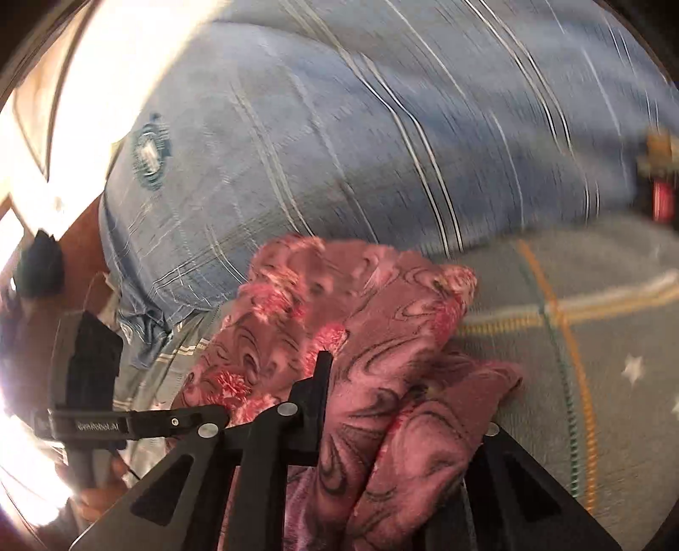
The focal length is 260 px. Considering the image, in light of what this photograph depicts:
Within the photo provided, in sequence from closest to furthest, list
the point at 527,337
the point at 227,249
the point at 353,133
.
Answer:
the point at 527,337 → the point at 353,133 → the point at 227,249

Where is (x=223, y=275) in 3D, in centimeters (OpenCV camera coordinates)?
(-19.4, -2.1, 38.7)

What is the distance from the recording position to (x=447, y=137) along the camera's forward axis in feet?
0.584

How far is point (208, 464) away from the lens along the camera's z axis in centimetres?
4.9

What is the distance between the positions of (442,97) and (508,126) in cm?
6.1

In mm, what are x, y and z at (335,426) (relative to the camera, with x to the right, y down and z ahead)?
(-3, 42, 71)

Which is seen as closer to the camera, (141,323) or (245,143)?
(245,143)

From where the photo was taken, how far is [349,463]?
0.207 feet

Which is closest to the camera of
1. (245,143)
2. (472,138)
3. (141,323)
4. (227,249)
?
(472,138)

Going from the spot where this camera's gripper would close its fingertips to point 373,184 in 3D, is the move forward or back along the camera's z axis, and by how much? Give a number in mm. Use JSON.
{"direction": "forward", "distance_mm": 100}

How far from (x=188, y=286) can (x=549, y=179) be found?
567 mm

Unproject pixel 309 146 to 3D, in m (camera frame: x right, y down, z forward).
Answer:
(-0.035, -0.141, 0.231)

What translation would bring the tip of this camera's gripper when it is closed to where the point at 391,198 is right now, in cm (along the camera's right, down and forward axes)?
(4.3, -12.1, 10.3)

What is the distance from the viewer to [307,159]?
0.784ft

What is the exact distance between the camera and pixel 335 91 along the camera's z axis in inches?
7.38

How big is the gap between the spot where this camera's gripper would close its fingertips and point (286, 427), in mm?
63

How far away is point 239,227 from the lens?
0.324 m

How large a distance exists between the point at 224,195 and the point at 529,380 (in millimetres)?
373

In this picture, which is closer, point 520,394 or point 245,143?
point 520,394

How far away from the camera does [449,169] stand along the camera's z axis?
0.636ft

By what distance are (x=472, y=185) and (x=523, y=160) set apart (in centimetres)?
5.6

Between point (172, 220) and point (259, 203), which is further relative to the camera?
point (172, 220)

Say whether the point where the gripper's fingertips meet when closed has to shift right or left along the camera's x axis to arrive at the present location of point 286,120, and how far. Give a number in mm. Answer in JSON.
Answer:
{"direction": "left", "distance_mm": 59}

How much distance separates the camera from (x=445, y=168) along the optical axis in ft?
0.638

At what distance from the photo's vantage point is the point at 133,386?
0.459 metres

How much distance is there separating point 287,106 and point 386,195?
0.138m

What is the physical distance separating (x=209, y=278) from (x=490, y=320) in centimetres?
41.3
